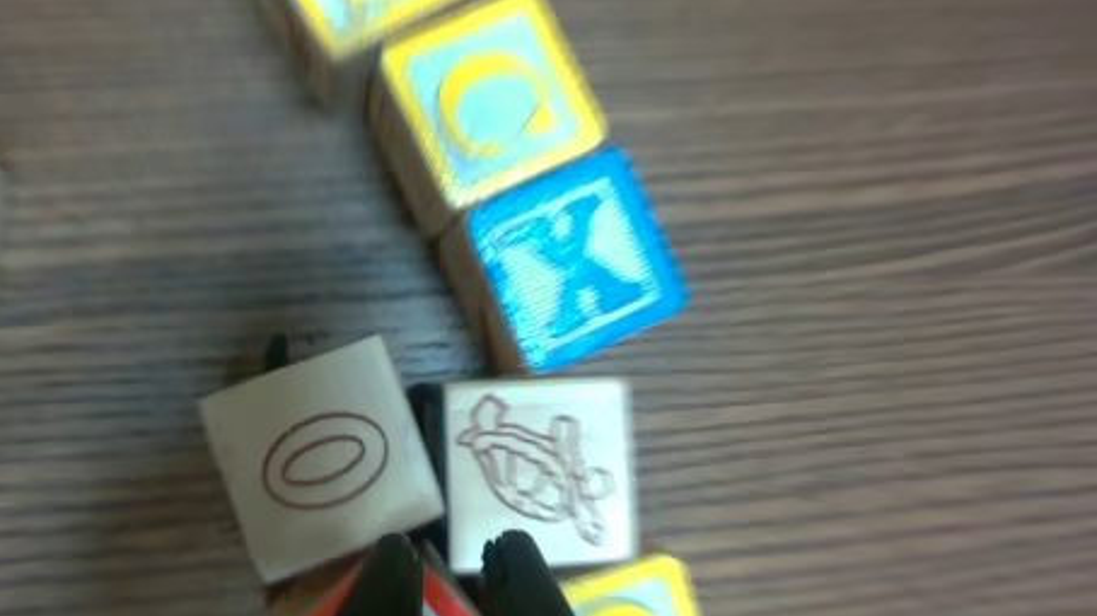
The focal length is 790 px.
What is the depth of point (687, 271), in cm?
16.4
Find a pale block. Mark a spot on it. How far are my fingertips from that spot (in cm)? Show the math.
Where the fingertips would meet: at (434, 576), depth ≈ 9.5 cm
Pale block: at (312, 428), depth ≈ 12.0 cm
Forward = object depth − fingertip depth = 12.0 − 9.5 = 2.5 cm
Right of the fingertips ≈ -1.9 cm
Down from the fingertips ≈ -1.4 cm
Distance = √(forward² + right² + down²) = √(2.5² + (-1.9)² + (-1.4)²) = 3.4 cm
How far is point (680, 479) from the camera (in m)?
0.160
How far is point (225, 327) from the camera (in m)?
0.150
